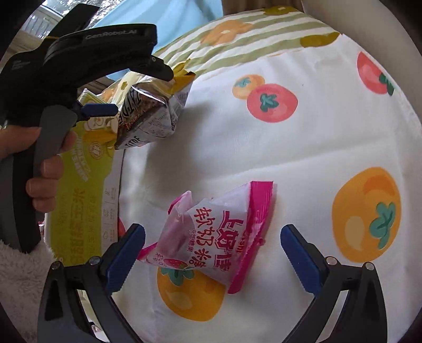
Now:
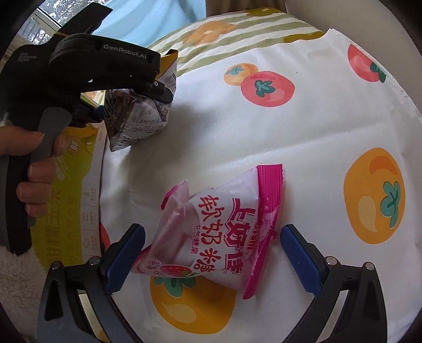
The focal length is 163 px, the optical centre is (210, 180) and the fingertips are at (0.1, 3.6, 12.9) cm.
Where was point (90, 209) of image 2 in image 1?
[110, 206]
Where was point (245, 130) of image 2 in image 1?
[246, 145]
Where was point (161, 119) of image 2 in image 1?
[171, 127]
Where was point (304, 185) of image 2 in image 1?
[293, 201]
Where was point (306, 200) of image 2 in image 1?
[293, 214]
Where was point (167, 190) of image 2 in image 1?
[174, 198]
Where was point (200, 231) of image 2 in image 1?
[196, 235]
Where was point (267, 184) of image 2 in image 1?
[258, 199]
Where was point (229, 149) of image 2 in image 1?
[230, 162]
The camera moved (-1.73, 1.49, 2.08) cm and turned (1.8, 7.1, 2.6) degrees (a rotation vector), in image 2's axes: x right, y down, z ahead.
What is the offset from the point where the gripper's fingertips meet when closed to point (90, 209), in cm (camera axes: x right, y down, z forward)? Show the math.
Same point in image 1: (110, 206)
Lens distortion: too large to triangulate
Depth ≈ 17.2 cm
Right of the camera ≈ -16.3 cm
Down from the camera ≈ 4.0 cm
Offset = (right, down, depth) − fingertips = (-16.3, 4.0, 17.2) − (0.1, 3.6, 12.9) = (-16.4, 0.4, 4.3) cm
Between the fingers? no
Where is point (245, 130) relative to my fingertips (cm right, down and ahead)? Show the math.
Same point in image 1: (246, 145)
Lens distortion: small
With the camera's turn undone = (246, 145) rotated by (-1.8, -7.1, -2.6) degrees = (224, 150)
Disparity in x = 224 − 245 = -21 px
Pixels from centre = 224 − 210 = 14 px
Depth = (focal length × move right − pixels from centre × move ahead) / disparity = (163 × (-1.73) − 14 × 2.08) / (-21) = (-281.99 − 29.12) / (-21) = -311.11 / (-21) = 14.8 cm
Right of the camera ≈ 3.3 cm
Down from the camera ≈ -4.7 cm
Offset = (right, down, depth) − fingertips = (3.3, -4.7, 14.8) − (0.1, 3.6, 12.9) = (3.2, -8.3, 1.9) cm
Between the fingers? no
